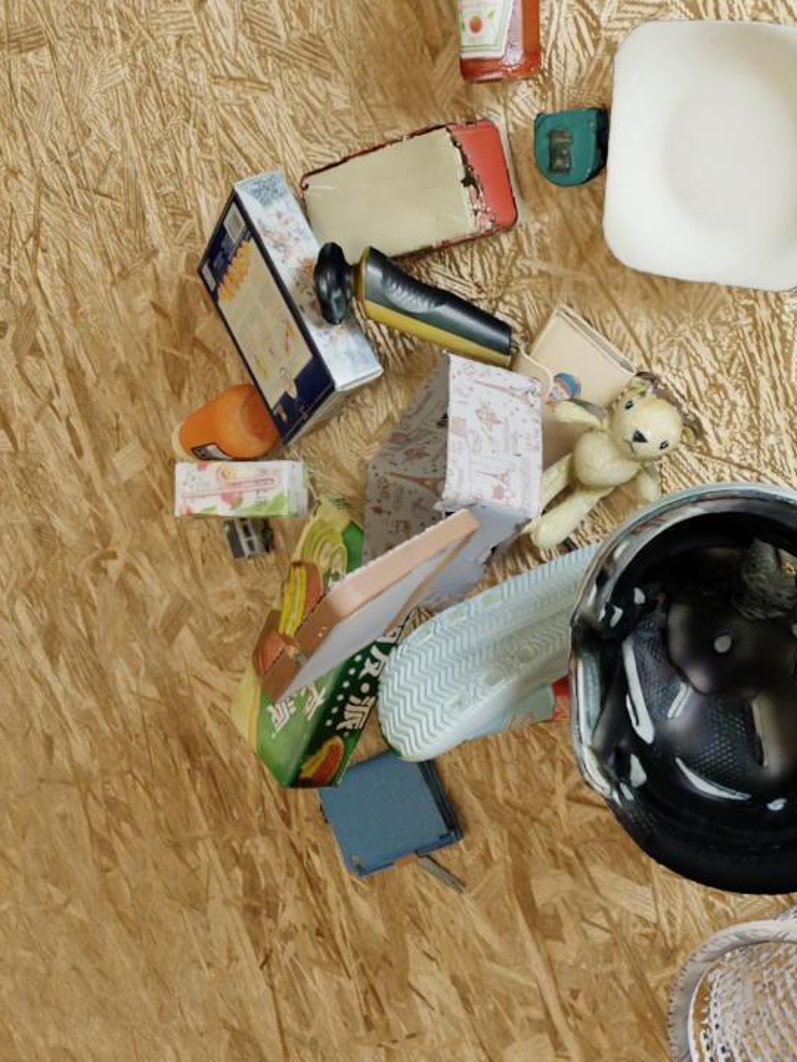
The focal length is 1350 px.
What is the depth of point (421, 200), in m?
0.99
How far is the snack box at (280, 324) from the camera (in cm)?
112.4
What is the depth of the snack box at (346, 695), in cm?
118.0
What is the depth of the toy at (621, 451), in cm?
98.7
